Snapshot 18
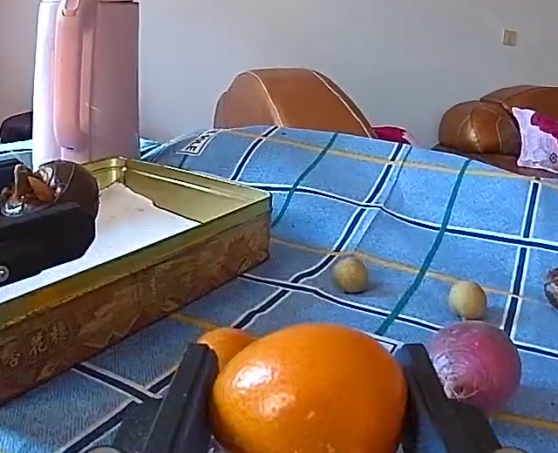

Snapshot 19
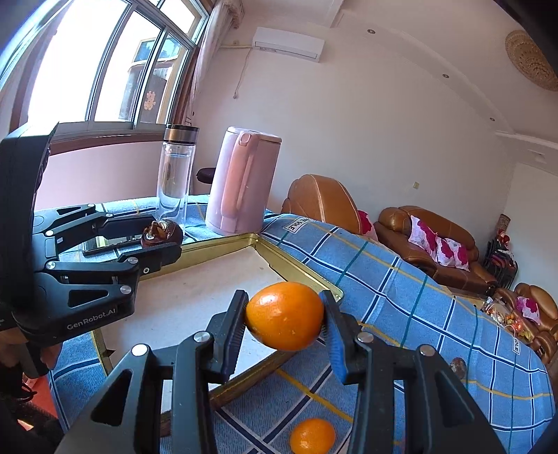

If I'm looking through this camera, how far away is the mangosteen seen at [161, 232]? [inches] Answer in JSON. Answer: {"value_in": 6}
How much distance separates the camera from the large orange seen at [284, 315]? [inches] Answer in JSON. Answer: {"value_in": 4}
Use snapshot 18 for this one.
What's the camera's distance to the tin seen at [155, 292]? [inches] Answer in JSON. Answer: {"value_in": 13}
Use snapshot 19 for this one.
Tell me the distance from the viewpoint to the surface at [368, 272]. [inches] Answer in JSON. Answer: {"value_in": 15}
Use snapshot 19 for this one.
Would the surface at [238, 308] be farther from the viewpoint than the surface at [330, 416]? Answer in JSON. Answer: {"value": false}
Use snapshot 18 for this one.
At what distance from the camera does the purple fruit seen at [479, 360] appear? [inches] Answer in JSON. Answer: {"value_in": 9}
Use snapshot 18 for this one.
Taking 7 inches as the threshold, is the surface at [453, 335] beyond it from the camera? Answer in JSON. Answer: {"value": true}
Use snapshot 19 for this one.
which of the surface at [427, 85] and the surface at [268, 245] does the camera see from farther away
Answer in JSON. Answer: {"value": "surface at [427, 85]"}
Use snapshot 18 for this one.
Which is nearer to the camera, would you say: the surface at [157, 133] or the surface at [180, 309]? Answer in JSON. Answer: {"value": "surface at [180, 309]"}
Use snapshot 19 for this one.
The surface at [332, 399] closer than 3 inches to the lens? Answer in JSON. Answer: {"value": false}
